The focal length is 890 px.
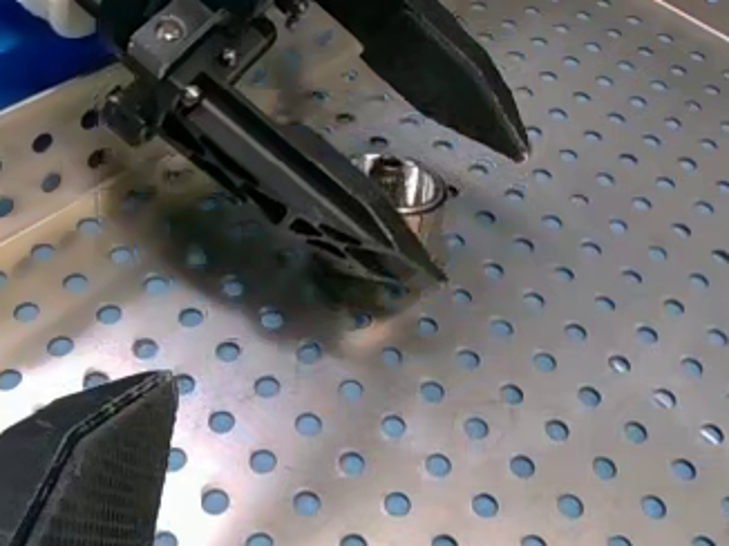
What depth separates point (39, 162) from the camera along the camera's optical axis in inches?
9.27

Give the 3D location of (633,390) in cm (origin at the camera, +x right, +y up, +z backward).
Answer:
(7.3, -3.2, -23.4)

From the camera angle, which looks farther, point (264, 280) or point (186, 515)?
point (264, 280)

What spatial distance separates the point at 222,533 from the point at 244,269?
0.253 ft

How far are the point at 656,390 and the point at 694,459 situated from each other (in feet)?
0.071

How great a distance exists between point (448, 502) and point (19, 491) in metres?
0.149

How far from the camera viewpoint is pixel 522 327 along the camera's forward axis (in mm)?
243

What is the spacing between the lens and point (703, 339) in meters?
0.249

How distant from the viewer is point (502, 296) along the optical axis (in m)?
0.250

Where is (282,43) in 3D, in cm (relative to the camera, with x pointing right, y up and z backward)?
(-2.6, 7.3, -28.4)

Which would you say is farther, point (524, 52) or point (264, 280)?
point (524, 52)

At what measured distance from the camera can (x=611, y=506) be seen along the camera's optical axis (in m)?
0.211

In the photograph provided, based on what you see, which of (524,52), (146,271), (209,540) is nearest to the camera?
(209,540)

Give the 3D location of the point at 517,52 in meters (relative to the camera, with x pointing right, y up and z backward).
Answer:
(0.057, 0.081, -0.327)

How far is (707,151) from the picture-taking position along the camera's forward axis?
0.996 feet

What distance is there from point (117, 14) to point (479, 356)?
12.3cm

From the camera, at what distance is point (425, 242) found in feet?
0.821

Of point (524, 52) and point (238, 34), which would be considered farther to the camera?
point (524, 52)

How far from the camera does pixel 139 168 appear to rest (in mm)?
263

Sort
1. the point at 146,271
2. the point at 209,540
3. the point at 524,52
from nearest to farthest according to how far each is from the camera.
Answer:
the point at 209,540
the point at 146,271
the point at 524,52

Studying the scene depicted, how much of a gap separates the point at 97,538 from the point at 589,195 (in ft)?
0.757

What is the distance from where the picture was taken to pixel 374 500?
0.205m

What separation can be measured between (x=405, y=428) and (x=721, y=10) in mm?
231
